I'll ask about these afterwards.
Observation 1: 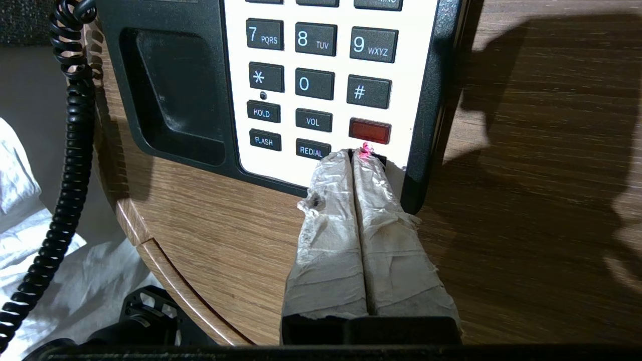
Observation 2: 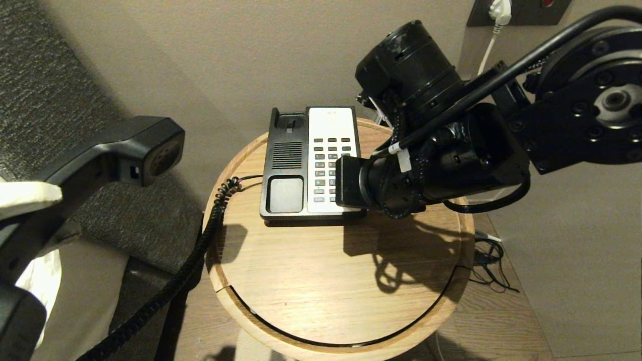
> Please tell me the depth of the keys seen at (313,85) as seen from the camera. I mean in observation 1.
11.7 cm.
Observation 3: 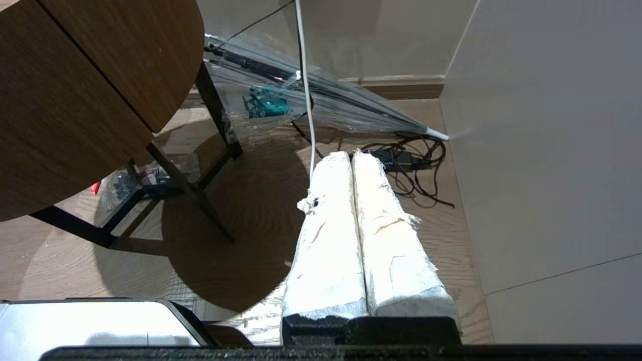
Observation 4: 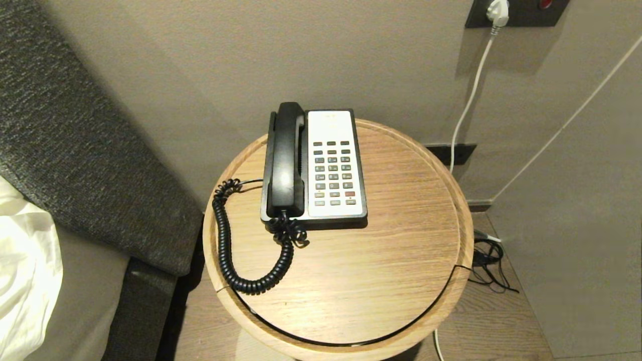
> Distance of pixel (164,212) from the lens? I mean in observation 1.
23.4 cm.
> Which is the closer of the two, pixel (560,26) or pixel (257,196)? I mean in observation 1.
Pixel (560,26).
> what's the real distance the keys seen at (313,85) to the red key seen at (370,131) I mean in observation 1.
2.6 cm.
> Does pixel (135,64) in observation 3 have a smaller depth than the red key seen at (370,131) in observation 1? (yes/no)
No.
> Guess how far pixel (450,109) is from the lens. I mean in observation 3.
78.2 cm.
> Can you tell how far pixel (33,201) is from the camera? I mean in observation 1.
44.6 cm.
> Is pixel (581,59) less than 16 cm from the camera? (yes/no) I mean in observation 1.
Yes.
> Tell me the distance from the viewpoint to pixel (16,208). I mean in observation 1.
43.1 cm.
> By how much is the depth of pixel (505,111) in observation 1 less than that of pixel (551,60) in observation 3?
30.3 cm.
